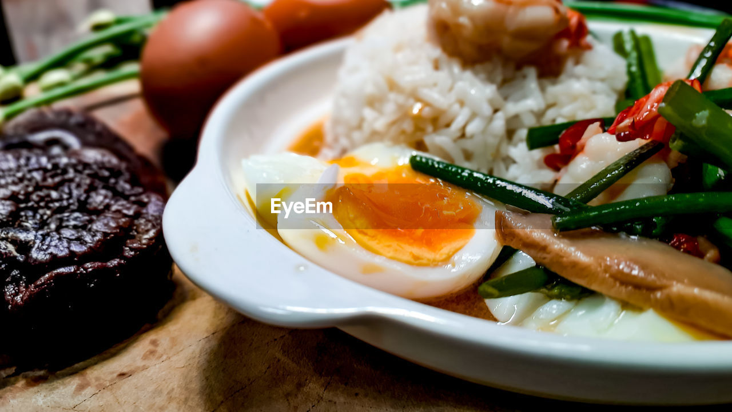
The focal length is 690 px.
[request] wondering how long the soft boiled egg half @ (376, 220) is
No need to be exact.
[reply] 56 mm or so.
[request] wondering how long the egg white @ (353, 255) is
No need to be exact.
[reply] 54 mm or so.
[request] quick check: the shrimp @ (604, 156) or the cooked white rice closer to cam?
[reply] The shrimp sits closer.
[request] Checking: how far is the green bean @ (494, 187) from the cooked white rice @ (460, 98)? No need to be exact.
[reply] Close to 46 mm.
